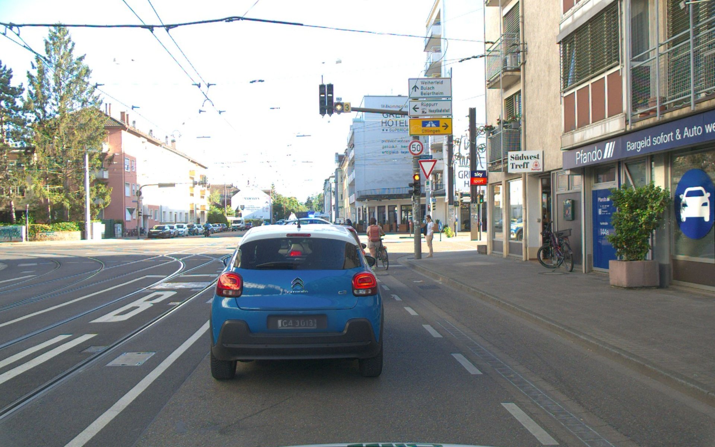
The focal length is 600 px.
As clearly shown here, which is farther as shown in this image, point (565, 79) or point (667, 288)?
point (565, 79)

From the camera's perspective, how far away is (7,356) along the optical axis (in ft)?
22.9

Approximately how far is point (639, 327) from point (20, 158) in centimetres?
7297

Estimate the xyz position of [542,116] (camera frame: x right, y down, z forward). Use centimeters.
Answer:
(527, -290, 1772)

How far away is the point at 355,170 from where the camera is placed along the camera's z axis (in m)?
74.1

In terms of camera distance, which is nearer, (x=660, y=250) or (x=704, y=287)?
(x=704, y=287)

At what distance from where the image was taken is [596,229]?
14.7 m

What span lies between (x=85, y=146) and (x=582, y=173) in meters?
55.3

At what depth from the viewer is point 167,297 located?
12.2 meters

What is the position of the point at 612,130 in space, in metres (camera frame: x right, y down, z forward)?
(5.11, -1.74, 12.34)

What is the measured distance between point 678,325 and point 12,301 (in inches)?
467

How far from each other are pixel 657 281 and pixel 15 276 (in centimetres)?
1761

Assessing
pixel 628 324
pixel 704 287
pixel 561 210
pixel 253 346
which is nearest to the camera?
pixel 253 346

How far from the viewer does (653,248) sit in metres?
12.1

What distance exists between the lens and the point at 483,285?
12992 mm

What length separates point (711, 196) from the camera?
10.4 metres

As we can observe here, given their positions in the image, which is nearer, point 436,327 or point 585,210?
point 436,327

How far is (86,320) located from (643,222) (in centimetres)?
998

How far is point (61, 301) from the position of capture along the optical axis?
1184cm

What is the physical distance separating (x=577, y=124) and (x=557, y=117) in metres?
2.76

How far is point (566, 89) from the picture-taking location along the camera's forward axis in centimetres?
1436

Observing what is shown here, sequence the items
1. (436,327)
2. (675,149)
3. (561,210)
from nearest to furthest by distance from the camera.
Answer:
(436,327) < (675,149) < (561,210)

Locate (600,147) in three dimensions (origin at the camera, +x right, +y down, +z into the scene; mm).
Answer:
(5196, -1508, 13176)
